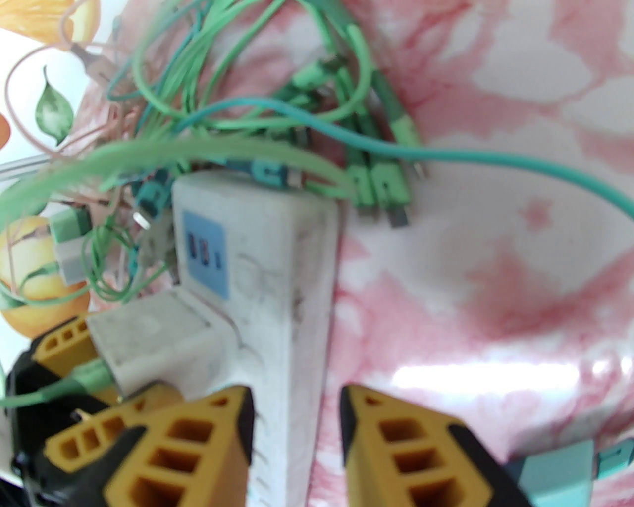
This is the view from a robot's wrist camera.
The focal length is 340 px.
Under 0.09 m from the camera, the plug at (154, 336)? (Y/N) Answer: N
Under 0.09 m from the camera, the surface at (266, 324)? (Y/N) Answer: N
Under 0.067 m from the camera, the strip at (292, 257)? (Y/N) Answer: N
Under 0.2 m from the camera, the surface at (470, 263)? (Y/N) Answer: Y
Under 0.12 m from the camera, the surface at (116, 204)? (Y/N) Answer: N
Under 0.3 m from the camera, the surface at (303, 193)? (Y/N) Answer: Y
